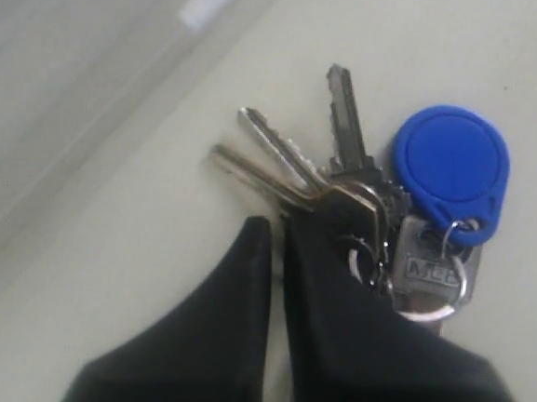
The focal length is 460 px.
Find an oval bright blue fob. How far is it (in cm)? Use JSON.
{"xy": [451, 167], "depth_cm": 12.0}
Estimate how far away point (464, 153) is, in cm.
12.1
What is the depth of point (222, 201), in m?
0.130
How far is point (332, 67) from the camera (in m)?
0.136
